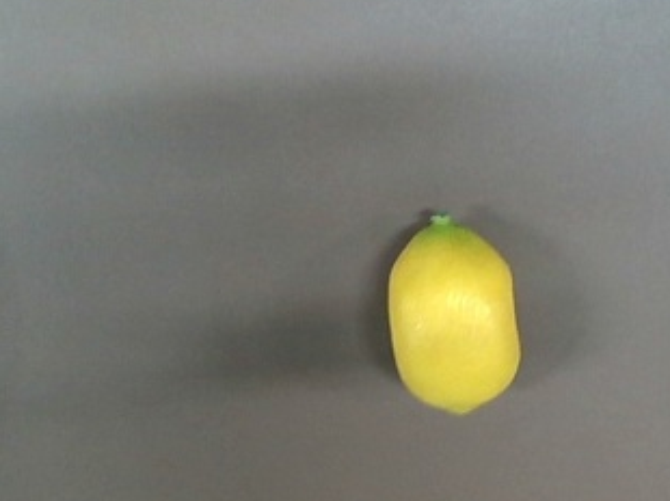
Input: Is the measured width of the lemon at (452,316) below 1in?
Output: no
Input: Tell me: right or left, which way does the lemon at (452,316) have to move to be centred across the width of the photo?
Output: left
